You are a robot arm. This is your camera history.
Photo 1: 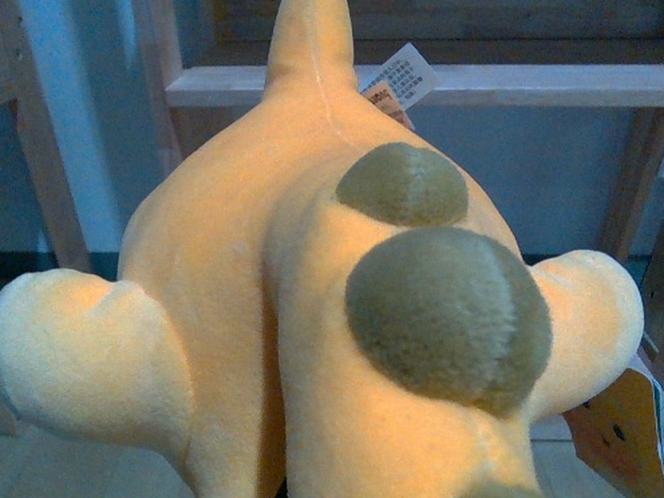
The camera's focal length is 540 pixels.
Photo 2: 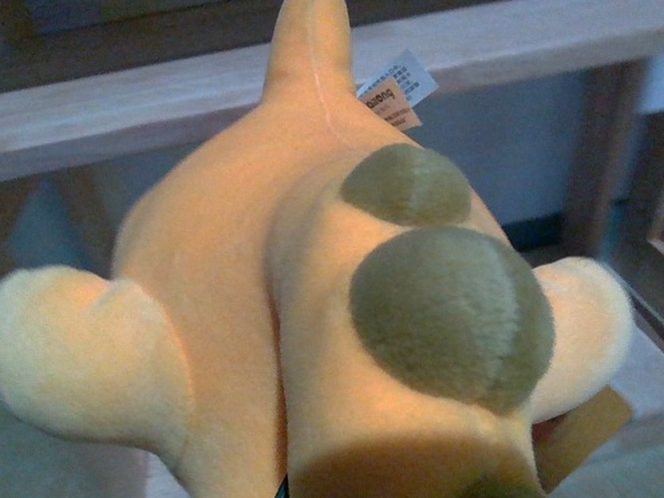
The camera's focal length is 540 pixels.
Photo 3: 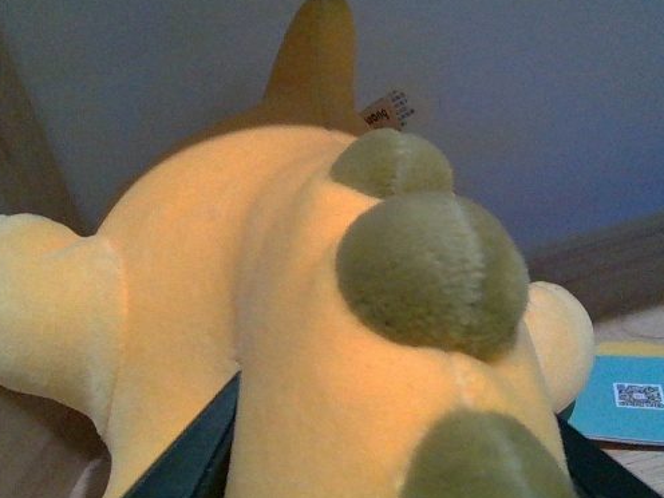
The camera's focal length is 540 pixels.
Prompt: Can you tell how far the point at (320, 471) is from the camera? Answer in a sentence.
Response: The camera is 0.059 metres from the point at (320, 471).

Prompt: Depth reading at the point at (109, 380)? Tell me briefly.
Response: Looks like 0.132 metres.

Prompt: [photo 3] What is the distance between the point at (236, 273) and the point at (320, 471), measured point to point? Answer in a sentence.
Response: My estimate is 0.052 metres.

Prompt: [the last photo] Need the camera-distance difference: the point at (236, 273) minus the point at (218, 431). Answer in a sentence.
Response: The point at (236, 273) sits 0.029 metres further back.

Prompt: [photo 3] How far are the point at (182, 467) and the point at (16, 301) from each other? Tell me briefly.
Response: About 0.098 metres.

